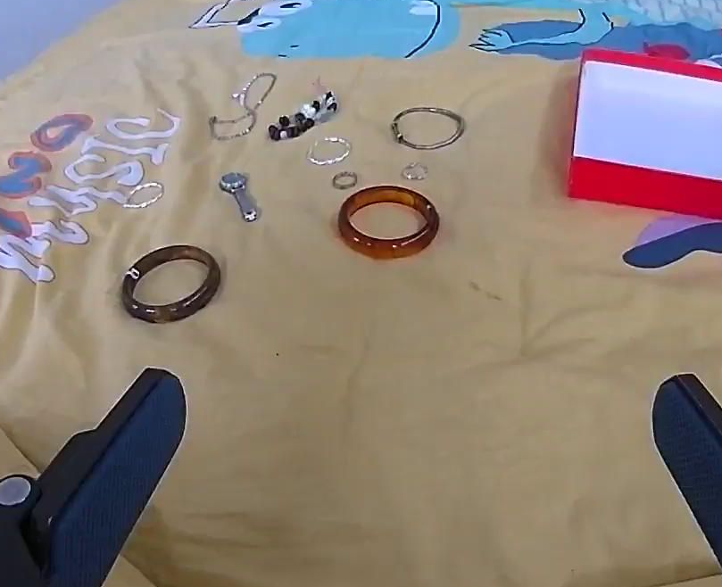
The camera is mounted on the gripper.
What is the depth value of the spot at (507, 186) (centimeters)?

Around 42.4 centimeters

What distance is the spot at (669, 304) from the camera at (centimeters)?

Around 31.2 centimeters

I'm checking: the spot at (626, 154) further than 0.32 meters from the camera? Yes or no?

Yes

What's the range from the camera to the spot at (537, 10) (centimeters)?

Around 67.7 centimeters

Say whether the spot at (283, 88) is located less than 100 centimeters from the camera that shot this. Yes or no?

Yes

